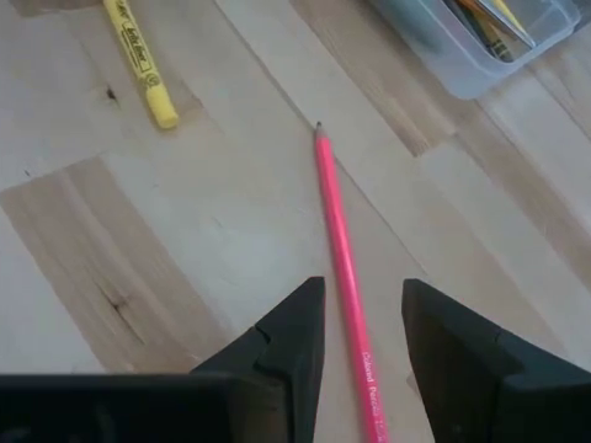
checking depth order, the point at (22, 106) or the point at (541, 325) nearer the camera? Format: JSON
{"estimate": "point at (22, 106)"}
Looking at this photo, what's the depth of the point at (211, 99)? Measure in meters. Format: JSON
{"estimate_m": 0.198}
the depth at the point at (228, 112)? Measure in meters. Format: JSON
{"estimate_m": 0.198}
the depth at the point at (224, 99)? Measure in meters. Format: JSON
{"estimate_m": 0.200}
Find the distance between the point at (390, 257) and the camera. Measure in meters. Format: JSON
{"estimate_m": 0.192}
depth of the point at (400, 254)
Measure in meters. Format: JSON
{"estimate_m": 0.195}
